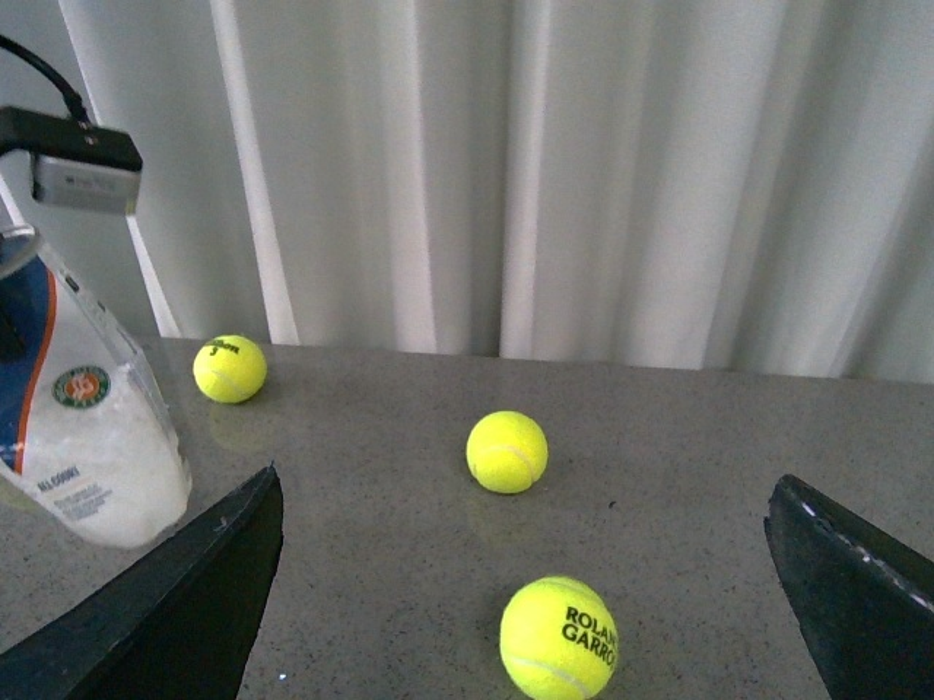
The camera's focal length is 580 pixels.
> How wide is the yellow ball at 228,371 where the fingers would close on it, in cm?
6.9 cm wide.
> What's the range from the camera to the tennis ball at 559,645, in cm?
It's about 30.4 cm away.
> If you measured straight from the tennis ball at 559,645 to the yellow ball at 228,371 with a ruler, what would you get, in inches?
16.3 in or so.
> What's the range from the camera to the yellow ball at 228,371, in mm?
570 mm or so.
